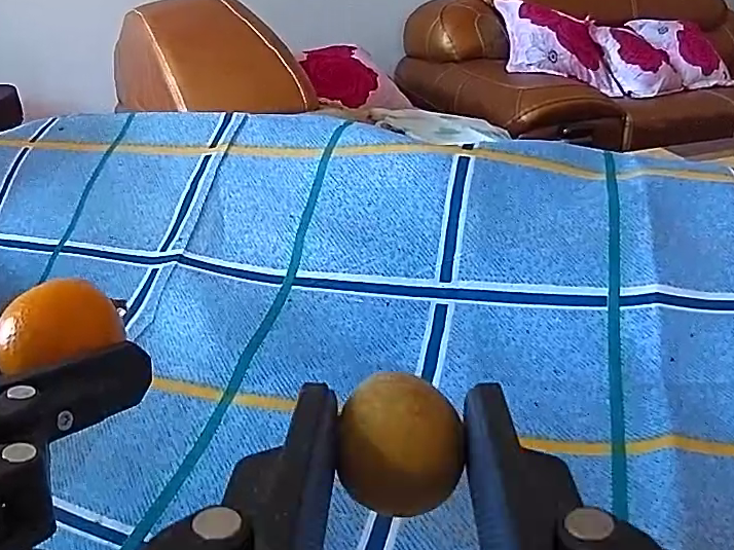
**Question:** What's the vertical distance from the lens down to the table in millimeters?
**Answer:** 172 mm

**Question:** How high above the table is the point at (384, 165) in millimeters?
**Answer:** 49 mm

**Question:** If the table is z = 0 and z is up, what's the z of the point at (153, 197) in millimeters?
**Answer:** 30 mm

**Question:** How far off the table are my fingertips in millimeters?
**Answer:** 79 mm

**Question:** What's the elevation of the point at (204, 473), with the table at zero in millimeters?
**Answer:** 0 mm

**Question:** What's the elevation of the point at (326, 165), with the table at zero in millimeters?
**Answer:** 46 mm

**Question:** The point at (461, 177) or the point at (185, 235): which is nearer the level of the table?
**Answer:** the point at (185, 235)

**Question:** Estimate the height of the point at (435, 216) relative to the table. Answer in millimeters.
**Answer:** 34 mm

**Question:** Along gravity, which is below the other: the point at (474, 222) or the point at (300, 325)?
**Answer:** the point at (300, 325)

